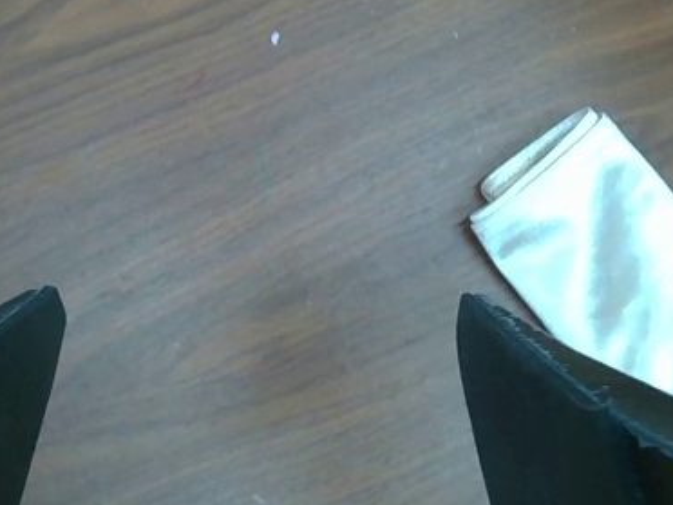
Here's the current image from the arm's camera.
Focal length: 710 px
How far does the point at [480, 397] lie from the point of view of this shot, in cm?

13.3 centimetres.

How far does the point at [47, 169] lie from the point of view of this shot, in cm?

32.8 centimetres.

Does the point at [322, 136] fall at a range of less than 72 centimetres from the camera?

Yes.

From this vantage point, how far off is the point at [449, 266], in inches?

13.3 inches.

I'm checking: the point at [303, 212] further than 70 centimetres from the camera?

No.

